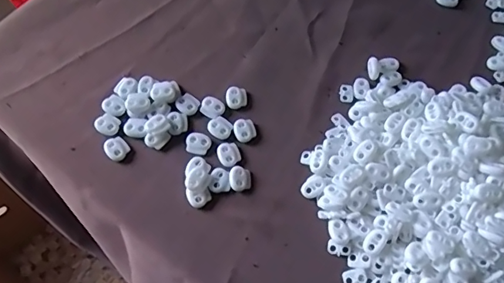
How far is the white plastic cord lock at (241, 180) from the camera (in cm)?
40.1
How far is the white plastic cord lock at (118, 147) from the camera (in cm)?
40.8
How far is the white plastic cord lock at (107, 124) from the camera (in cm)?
41.6
